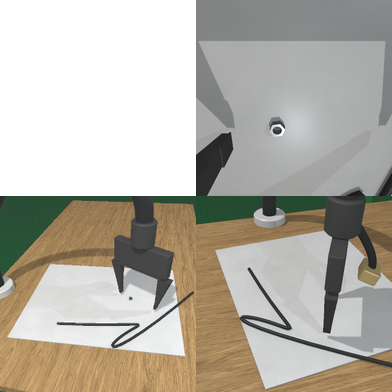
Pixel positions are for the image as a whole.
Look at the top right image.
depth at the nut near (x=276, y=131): 9 centimetres
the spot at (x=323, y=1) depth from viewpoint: 7 centimetres
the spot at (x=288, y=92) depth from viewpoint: 9 centimetres
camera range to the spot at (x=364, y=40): 8 centimetres
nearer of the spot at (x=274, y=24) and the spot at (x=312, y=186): The spot at (x=274, y=24)
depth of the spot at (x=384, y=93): 9 centimetres
